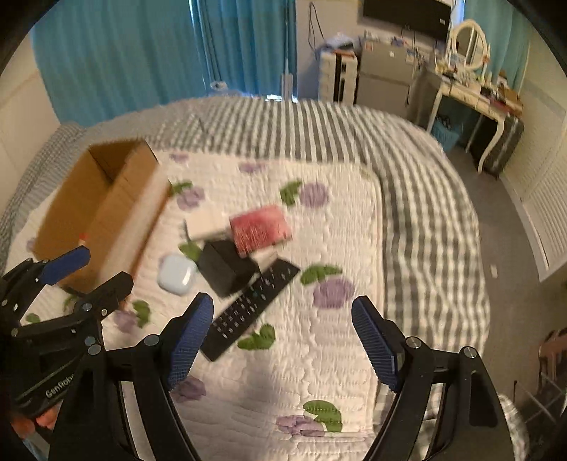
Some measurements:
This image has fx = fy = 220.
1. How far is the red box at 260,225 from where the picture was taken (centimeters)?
27.8cm
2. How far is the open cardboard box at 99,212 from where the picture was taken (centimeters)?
17.7cm
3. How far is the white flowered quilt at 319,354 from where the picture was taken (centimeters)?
20.5cm
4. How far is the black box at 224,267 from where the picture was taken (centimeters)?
24.2cm
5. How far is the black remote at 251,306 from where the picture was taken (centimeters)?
23.8cm
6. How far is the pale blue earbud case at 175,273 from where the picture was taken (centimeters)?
25.0cm
